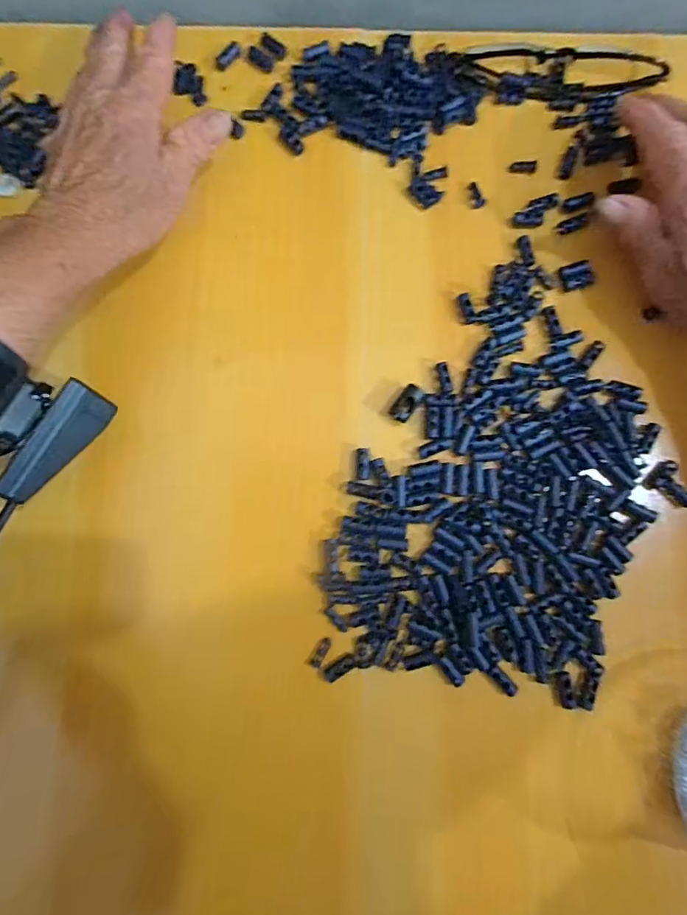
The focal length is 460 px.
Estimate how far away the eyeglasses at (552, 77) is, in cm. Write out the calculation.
Endpoints: (459, 65), (668, 65)
Physical span ≈ 13.6 cm
Span in pixels = 668 − 459 = 209 px
Distance = focal length × physical span / span in pixels = 460 × 13.6 / 209 = 29.9 cm
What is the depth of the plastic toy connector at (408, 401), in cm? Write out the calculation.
Endpoints: (419, 387), (393, 420)
Physical span ≈ 2.5 cm
Span in pixels = √((419 − 393)² + (420 − 387)²) = 42 px
Distance = focal length × physical span / span in pixels = 460 × 2.5 / 42 = 27.4 cm
